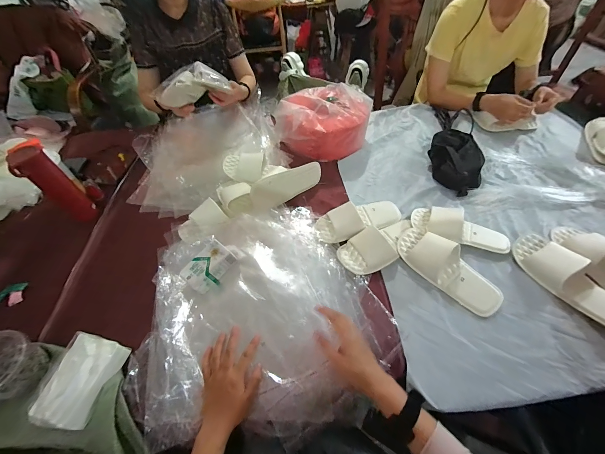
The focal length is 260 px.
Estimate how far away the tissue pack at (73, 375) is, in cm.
45.7
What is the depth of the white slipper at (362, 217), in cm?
66.5
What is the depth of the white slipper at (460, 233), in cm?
63.4
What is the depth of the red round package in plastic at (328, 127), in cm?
88.1
